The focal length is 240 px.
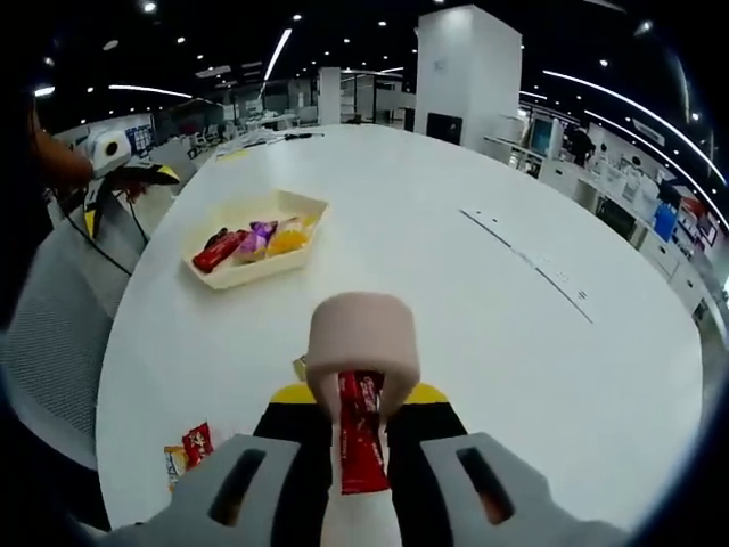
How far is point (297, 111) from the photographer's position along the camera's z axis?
16.596ft

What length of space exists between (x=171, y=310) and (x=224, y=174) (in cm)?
56.8

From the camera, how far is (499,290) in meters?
0.24

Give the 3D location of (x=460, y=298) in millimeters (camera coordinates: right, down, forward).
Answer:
(103, 22, 235)

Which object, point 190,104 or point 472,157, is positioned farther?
point 190,104

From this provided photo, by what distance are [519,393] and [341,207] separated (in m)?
0.36

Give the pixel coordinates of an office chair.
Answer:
[51,332]

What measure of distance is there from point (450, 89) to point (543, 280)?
3.06m

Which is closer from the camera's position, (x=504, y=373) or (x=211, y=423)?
(x=211, y=423)

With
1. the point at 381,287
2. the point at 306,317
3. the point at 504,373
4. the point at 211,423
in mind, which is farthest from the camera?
the point at 381,287

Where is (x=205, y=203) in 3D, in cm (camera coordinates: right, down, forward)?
(-35.0, -16.4, 44.1)

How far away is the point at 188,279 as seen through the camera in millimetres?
250

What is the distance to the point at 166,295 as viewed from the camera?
22.8 centimetres

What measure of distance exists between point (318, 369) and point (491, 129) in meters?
3.33

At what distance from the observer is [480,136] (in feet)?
7.51

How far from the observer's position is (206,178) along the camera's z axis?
61.3 cm

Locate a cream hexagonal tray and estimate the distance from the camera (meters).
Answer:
(264, 266), 0.234 meters

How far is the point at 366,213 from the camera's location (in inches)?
14.71

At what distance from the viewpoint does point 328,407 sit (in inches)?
2.79

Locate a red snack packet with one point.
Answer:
[362, 439]
